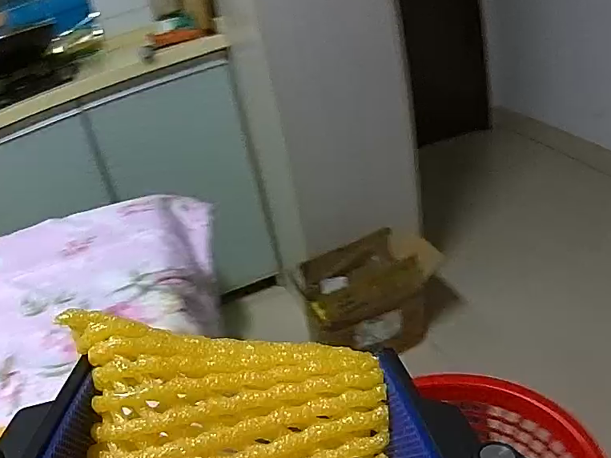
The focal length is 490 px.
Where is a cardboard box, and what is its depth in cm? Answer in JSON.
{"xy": [364, 289], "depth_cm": 105.5}
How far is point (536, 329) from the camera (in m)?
1.077
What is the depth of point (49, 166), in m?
1.150
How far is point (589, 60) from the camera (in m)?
1.465
